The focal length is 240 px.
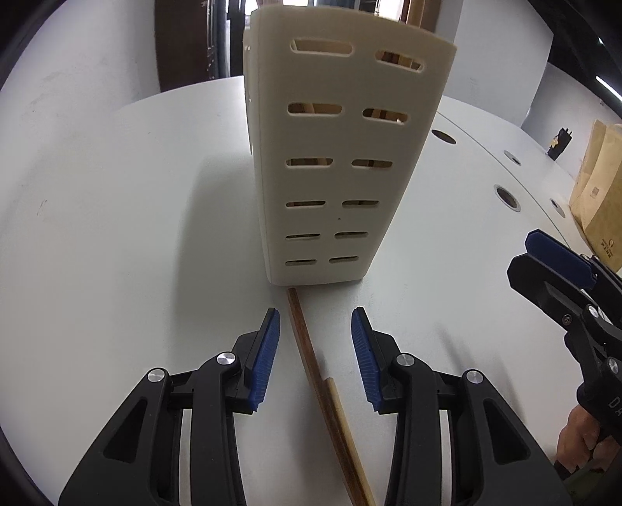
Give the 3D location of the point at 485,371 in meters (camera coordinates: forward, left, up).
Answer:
(0.142, -0.141, -0.094)

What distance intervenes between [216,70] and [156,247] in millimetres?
2750

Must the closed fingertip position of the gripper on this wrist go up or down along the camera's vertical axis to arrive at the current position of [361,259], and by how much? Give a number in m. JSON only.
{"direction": "up", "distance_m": 0.033}

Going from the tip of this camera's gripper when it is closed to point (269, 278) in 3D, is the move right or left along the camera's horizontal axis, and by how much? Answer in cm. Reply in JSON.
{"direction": "left", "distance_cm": 3.2}

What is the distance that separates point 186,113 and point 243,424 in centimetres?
50.4

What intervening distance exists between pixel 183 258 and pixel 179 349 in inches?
3.06

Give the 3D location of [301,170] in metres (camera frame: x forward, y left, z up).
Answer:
(0.096, 0.005, 0.036)

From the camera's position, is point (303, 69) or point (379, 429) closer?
point (303, 69)

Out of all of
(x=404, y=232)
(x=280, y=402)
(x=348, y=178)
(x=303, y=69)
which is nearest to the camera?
(x=303, y=69)

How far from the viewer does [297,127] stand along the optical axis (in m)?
0.08

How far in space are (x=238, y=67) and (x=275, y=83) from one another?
312.9 centimetres

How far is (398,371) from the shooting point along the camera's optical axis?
2.93 inches

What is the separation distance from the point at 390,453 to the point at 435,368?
7.0 cm

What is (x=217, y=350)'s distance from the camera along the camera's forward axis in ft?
0.46

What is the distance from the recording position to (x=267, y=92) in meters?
0.07

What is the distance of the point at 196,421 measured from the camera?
0.05 m

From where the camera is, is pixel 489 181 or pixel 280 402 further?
pixel 489 181

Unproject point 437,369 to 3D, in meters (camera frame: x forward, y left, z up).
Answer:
(0.144, -0.090, -0.083)

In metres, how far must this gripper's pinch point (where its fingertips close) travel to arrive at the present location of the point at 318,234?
0.05

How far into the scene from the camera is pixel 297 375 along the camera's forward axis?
0.14 m

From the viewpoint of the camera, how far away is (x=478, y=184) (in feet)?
0.99

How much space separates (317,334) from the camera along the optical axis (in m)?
0.16

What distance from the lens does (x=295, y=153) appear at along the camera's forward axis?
0.09 m

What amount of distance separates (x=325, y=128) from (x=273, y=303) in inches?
4.85

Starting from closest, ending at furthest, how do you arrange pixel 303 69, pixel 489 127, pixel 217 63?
pixel 303 69
pixel 489 127
pixel 217 63

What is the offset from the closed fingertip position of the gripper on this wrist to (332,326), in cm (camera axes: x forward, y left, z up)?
(3.0, -1.3, -1.3)
